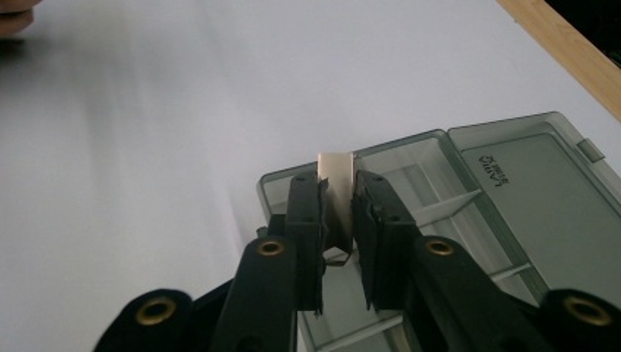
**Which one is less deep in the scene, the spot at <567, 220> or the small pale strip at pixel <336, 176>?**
small pale strip at pixel <336, 176>

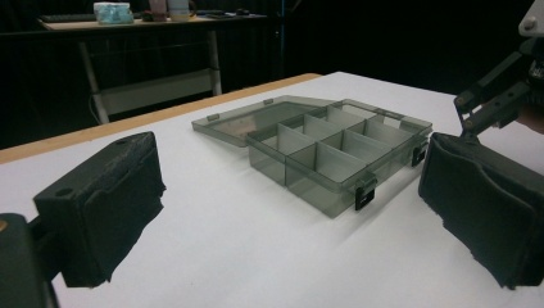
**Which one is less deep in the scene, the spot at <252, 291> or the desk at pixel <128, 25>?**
spot at <252, 291>

